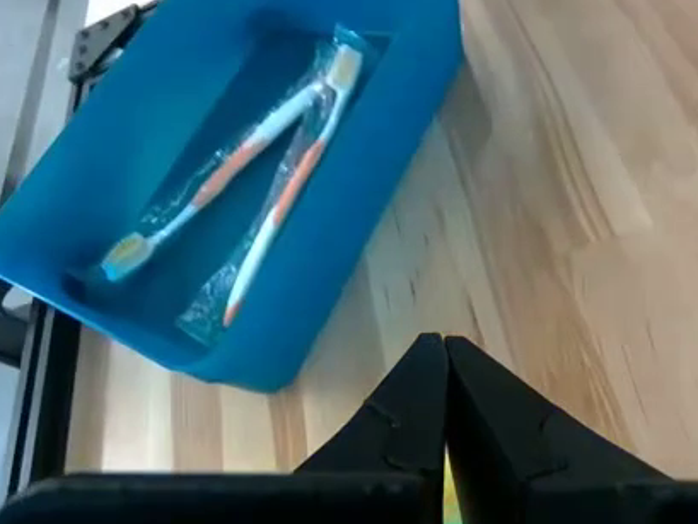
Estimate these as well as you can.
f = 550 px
Pixel (335,292) and pixel (198,234): distance, in m? No need to be exact. Return JSON.

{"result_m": 0.11}

i need the depth for pixel (400,139)
Use m. No need to be exact. Return JSON.

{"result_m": 0.29}

Relative to pixel (574,263), how far back does pixel (437,31) sit, in m? No need to be exact. Return JSON.

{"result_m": 0.05}

how far past pixel (651,275) is pixel (75,16), depth-wise
Use m. No need to be exact. Return JSON.

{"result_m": 2.37}

From where this photo was taken, how far away is pixel (198,234), in m? No need to be exact. Return JSON.

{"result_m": 0.34}

What's the range from the camera to pixel (335,292), in m? No need to be exact. Return JSON.

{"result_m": 0.28}

